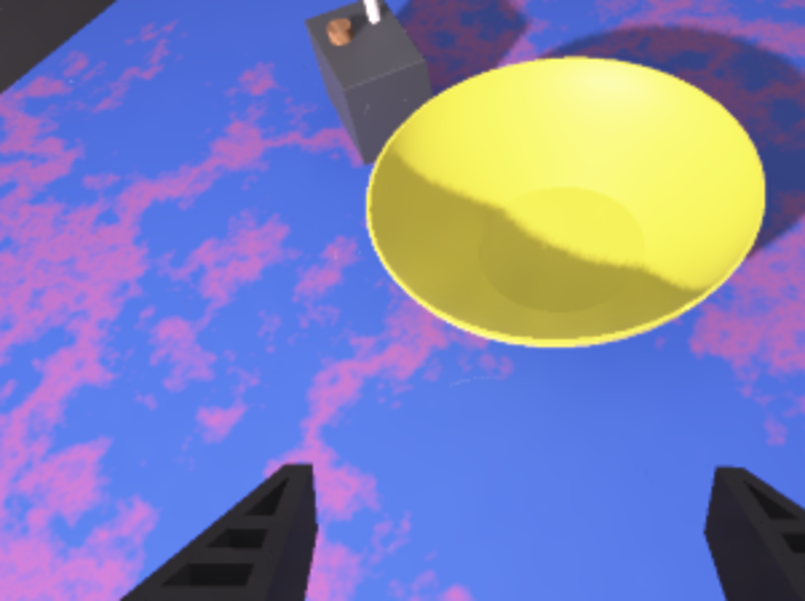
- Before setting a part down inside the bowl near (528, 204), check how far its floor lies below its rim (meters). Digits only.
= 0.04
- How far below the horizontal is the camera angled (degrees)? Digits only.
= 51
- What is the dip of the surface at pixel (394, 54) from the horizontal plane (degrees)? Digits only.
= 1
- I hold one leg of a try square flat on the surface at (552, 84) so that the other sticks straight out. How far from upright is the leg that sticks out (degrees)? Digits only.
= 55
